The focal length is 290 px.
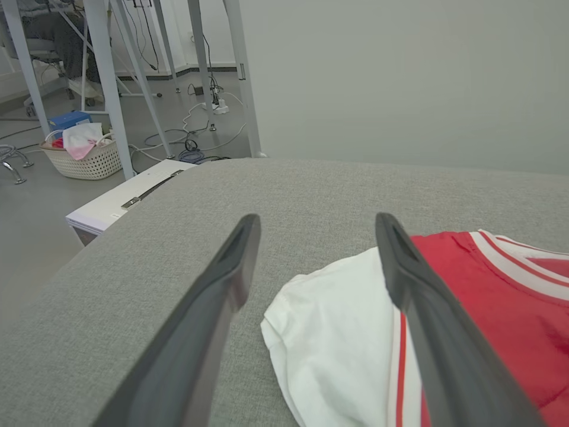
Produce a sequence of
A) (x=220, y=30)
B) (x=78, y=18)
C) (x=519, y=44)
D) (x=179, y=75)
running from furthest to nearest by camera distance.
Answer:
1. (x=179, y=75)
2. (x=220, y=30)
3. (x=78, y=18)
4. (x=519, y=44)

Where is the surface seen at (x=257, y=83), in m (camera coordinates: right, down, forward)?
(-0.060, -0.289, 0.635)

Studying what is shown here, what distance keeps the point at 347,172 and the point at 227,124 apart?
1.449 m

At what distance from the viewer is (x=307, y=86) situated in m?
0.601

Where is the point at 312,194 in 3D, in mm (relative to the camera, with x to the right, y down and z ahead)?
(34, -23, 345)

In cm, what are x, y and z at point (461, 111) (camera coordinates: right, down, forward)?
(34.9, -20.1, 53.6)

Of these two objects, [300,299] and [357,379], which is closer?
[357,379]

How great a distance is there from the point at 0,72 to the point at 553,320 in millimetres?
3401

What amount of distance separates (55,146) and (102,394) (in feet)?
4.555

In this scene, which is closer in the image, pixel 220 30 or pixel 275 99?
pixel 275 99

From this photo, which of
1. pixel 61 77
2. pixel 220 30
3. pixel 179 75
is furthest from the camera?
pixel 179 75

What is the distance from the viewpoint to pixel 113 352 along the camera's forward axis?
0.218m

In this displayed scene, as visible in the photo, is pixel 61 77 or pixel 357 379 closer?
pixel 357 379

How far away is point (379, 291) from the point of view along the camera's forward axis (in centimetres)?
21.9

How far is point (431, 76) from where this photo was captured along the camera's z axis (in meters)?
0.515

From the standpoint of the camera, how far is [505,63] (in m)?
0.465

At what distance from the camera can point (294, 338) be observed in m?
0.194

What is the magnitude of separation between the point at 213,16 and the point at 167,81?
70.2cm

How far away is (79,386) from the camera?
201 millimetres

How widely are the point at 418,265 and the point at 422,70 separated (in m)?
0.565

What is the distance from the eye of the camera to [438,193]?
1.052 feet

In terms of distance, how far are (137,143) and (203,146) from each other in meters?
0.379

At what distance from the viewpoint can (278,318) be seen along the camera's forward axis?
0.203 m
